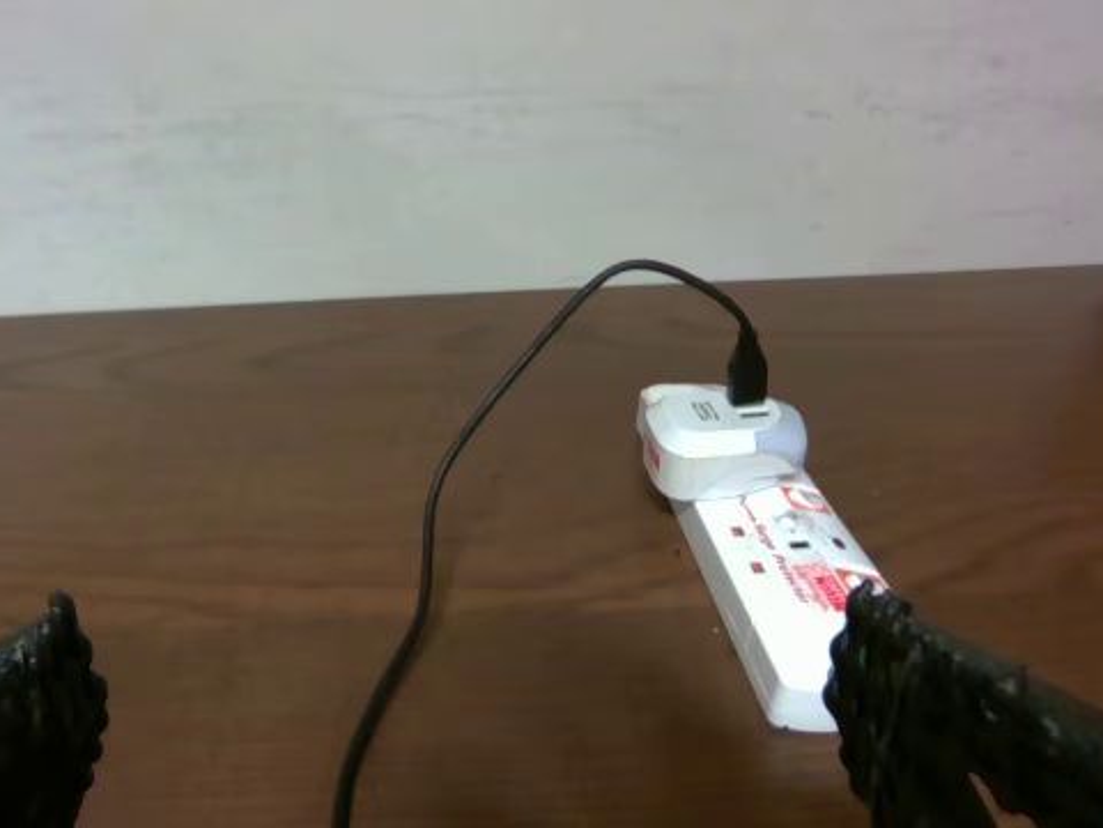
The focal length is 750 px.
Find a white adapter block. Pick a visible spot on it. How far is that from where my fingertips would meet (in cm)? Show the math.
Where the fingertips would meet: at (451, 684), depth ≈ 9.5 cm
White adapter block: at (784, 562), depth ≈ 29.7 cm
Ahead = object depth - fingertip depth = 29.7 - 9.5 = 20.2 cm
Right of the fingertips ≈ 13.3 cm
Down from the fingertips ≈ 2.6 cm
Straight-line distance = √(ahead² + right² + down²) = √(20.2² + 13.3² + 2.6²) = 24.3 cm
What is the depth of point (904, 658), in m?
0.08
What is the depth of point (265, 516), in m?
0.38
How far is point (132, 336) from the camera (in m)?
0.57
